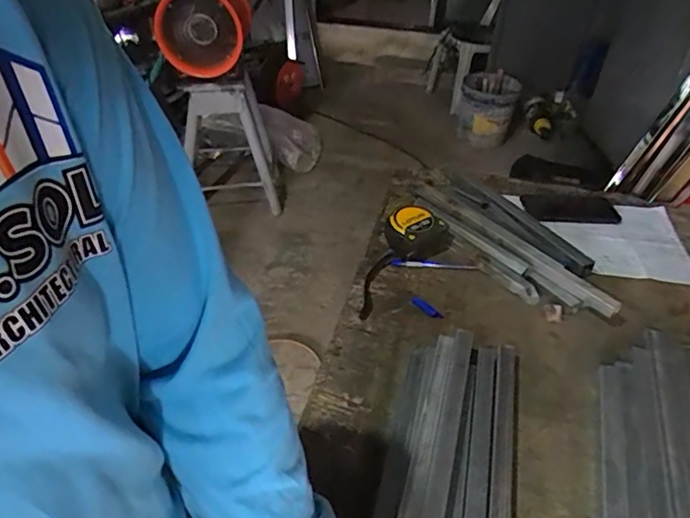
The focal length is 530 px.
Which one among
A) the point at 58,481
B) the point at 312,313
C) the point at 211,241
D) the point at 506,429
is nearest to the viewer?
the point at 58,481

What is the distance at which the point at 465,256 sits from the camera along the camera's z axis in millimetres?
828

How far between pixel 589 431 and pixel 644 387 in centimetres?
8.8

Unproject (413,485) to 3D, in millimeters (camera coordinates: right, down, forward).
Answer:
(64, 212, 496)

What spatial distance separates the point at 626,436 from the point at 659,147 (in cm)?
229.0

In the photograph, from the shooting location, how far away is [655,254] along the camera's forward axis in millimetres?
877

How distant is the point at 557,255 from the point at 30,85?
74.3 centimetres

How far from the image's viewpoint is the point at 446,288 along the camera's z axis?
78.3 centimetres

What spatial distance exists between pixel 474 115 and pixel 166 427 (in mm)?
2467

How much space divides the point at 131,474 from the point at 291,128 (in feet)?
7.87

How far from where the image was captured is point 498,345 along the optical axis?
2.264 ft

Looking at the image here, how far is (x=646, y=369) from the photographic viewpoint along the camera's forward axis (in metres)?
0.65

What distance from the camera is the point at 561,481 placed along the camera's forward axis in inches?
21.71

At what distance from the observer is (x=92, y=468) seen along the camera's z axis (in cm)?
25.1

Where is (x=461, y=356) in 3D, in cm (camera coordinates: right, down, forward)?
(13.8, 11.6, 62.9)

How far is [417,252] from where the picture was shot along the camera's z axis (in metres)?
0.82

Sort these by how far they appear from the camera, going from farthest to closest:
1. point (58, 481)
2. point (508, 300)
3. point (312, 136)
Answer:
1. point (312, 136)
2. point (508, 300)
3. point (58, 481)

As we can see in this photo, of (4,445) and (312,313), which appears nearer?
(4,445)

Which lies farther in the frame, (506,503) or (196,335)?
(506,503)

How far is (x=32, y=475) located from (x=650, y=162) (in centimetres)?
289.4

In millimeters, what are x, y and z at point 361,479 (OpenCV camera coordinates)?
(17, 229, 552)

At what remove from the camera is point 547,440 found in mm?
595
